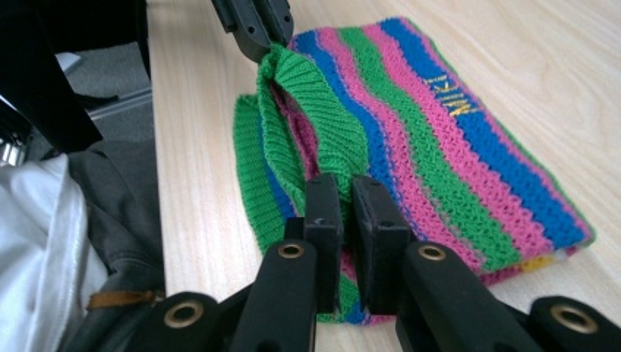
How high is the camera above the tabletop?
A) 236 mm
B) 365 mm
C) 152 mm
C
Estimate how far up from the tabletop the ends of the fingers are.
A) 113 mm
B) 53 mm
B
